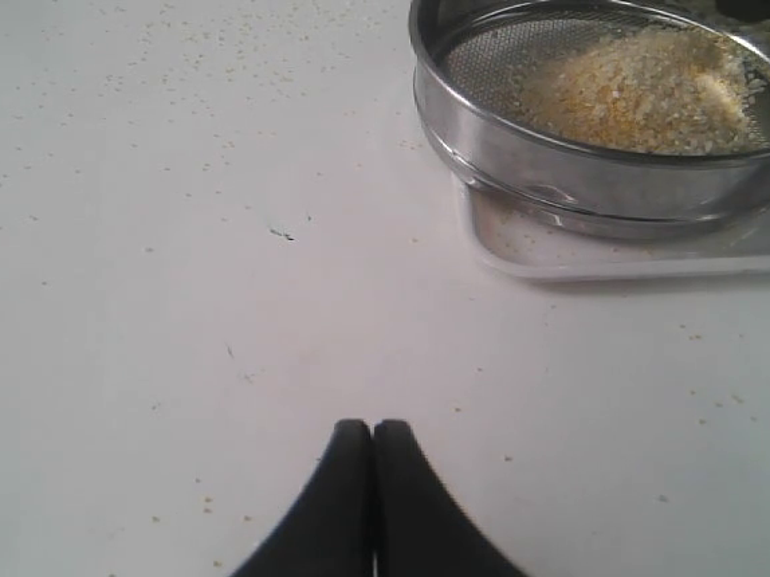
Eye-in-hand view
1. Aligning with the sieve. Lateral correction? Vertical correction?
The move is 6.7 cm to the right and 6.8 cm up.
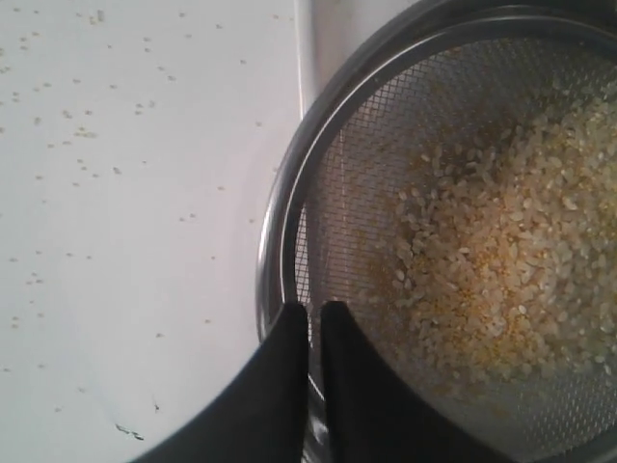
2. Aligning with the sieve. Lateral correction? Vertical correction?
The move is 5.6 cm to the right and 5.5 cm up.
